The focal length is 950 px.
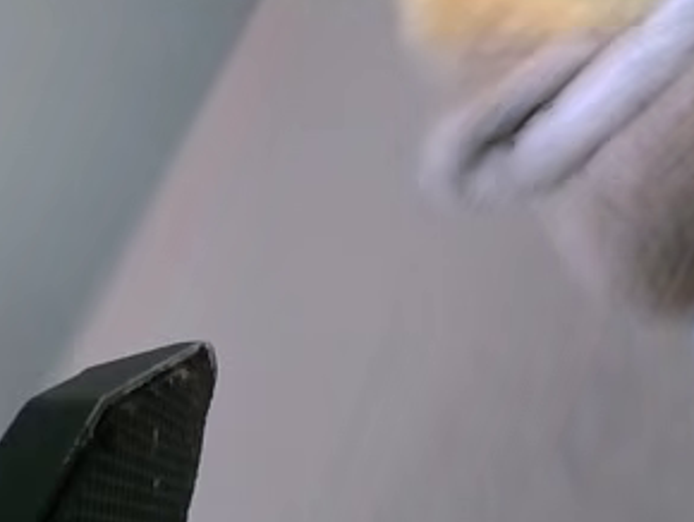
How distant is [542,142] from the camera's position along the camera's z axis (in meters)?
0.138

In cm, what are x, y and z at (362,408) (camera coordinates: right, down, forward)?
(0.5, 4.5, 28.9)

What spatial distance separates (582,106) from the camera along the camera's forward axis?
131mm

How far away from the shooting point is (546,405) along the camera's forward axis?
208 millimetres

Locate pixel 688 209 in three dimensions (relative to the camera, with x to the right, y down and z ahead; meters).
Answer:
(0.045, -0.007, 0.120)

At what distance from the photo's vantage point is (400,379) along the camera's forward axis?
274 mm

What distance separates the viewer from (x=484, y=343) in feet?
0.790

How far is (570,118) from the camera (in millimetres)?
133

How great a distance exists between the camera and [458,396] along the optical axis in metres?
0.243

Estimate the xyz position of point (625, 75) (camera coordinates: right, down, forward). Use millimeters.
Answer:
(38, -25, 126)

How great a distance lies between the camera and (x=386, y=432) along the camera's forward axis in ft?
0.886

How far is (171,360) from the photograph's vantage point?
96 millimetres
